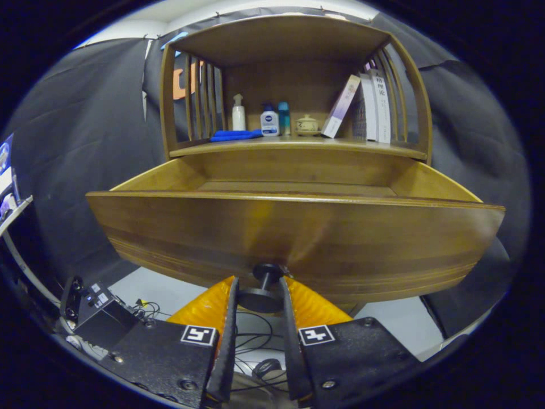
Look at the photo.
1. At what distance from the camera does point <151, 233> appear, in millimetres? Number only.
156
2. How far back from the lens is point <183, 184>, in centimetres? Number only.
38.2
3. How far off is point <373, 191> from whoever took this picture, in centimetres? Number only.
36.8
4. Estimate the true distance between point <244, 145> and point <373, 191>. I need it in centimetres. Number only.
29.8
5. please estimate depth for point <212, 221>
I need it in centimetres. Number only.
13.2
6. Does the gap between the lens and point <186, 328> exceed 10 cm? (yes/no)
No
